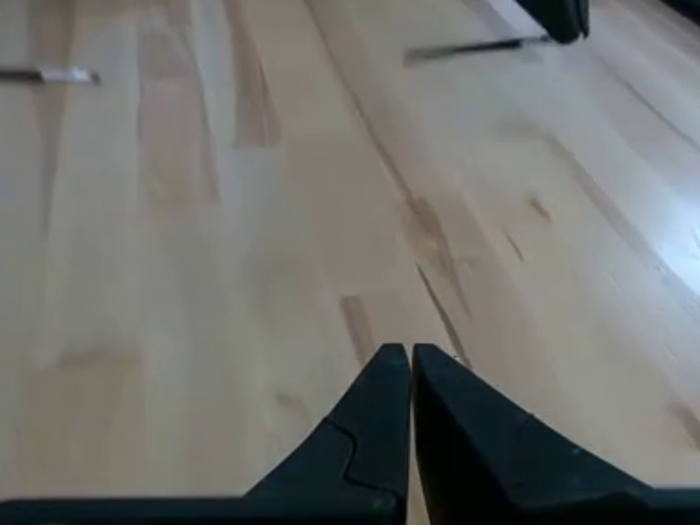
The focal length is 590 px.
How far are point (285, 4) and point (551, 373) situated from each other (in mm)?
396

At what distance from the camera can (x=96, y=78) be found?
1.319ft

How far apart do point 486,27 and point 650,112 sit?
0.521 feet

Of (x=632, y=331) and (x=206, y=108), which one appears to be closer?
(x=632, y=331)

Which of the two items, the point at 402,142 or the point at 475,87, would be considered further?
the point at 475,87

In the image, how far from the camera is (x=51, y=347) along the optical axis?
0.247 meters

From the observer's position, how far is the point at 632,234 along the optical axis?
1.049 ft

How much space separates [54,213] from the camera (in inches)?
12.02

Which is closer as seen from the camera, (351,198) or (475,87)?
(351,198)

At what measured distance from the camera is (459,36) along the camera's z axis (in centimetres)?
48.2

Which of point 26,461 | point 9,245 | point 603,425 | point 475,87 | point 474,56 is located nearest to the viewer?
point 26,461

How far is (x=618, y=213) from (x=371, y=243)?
0.147 m

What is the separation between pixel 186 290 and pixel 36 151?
0.145 metres

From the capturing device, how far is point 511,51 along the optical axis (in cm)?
46.9

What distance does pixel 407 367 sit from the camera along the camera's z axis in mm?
93

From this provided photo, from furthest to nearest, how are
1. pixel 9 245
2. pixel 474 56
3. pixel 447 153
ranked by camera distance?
pixel 474 56, pixel 447 153, pixel 9 245

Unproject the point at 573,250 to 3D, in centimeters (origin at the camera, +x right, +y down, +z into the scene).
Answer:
(11.8, -0.6, 30.8)

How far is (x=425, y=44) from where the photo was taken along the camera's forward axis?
469 mm

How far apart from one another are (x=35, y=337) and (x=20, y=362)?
0.013 m

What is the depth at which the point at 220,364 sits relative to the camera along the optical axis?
0.806 ft

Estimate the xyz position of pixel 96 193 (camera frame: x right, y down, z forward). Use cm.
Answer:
(-13.6, -3.7, 31.8)

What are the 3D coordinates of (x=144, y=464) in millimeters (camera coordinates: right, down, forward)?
(-75, 74, 213)
